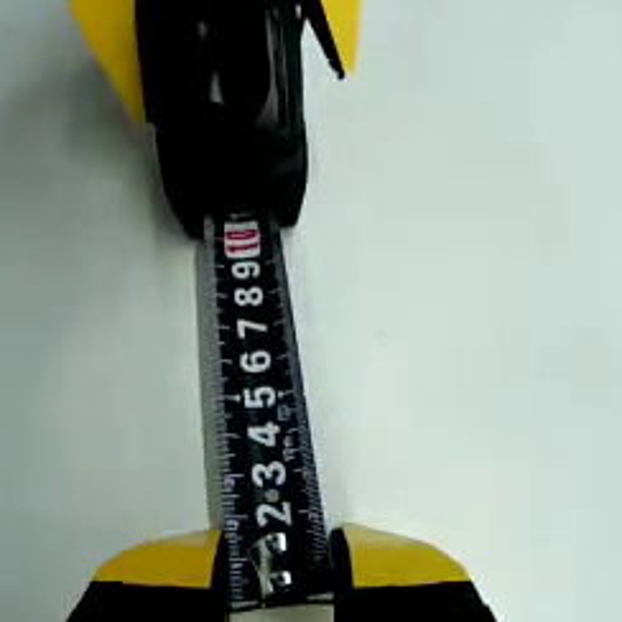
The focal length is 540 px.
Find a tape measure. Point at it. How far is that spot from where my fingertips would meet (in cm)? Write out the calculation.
Where the fingertips would meet: pixel (280, 527), depth ≈ 12.5 cm
Tape measure: pixel (276, 534), depth ≈ 11.8 cm
Ahead = object depth - fingertip depth = 11.8 - 12.5 = -0.7 cm
Right of the fingertips ≈ -0.1 cm
Down from the fingertips ≈ -0.2 cm
Distance = √(ahead² + right² + down²) = √((-0.7)² + (-0.1)² + (-0.2)²) = 0.7 cm
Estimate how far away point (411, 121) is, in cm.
20.5
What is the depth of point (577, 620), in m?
0.104
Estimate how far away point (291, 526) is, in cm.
11.9
